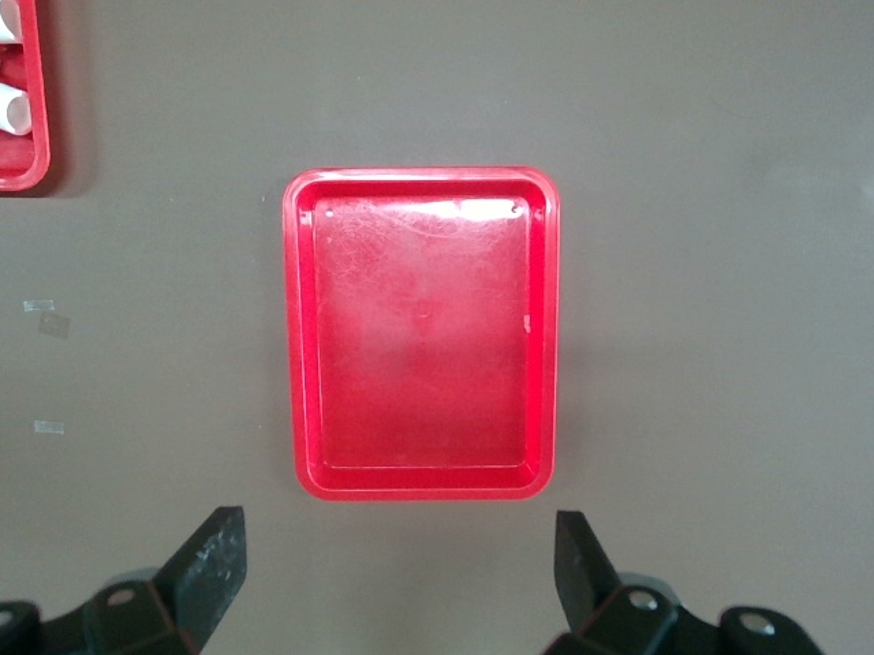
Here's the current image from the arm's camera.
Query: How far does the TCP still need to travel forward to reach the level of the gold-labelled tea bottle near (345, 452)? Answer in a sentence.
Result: I can't spot any gold-labelled tea bottle.
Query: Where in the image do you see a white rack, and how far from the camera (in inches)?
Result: I can't tell, because I don't see any white rack.
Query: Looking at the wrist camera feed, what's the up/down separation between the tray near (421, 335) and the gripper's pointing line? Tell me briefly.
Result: Just 0.4in up.
